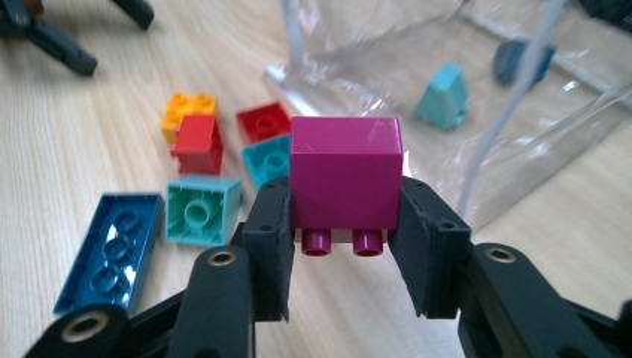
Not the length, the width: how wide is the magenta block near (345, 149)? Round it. roughly 0.03 metres
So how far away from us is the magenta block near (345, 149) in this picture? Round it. 0.09 metres from the camera.
